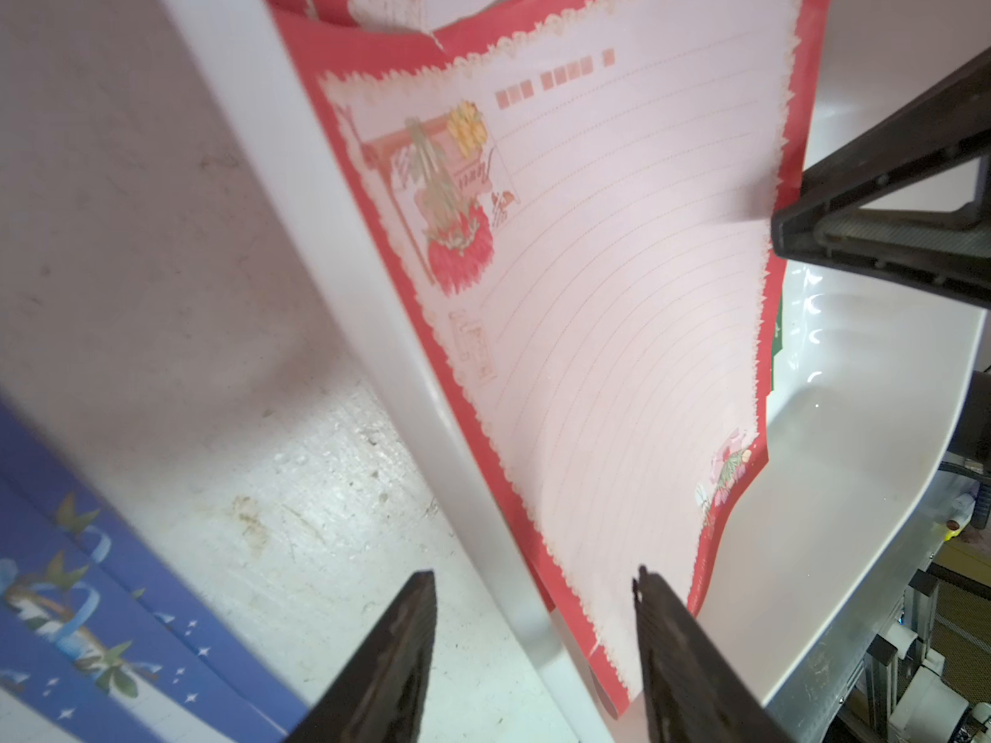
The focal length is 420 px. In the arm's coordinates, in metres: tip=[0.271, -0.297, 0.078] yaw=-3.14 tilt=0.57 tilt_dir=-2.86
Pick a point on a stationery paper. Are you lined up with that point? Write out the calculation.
Stationery paper: pixel (570, 145)
Spot straight below the gripper: (533, 597)
Offset right in the image ≈ 0.037 m
Offset up in the image ≈ 0.095 m
Image right, in the arm's axes = (cos(yaw), sin(yaw)) = (cos(-3.14), sin(-3.14)) = (-1.000, -0.002)
Image up, in the arm's axes = (-sin(yaw), cos(yaw)) = (0.002, -1.000)
Move = offset right × image right + offset up × image up = 0.037 × (-1.000, -0.002) + 0.095 × (0.002, -1.000) = (-0.037, -0.095) m
New position = tip + move = (0.271, -0.297) + (-0.037, -0.095) = (0.234, -0.392) m
Distance to move = √((-0.037)² + (-0.095)²) = 0.102 m
Lined up (within 0.02 m)? 0.102 ≥ 0.02, so no
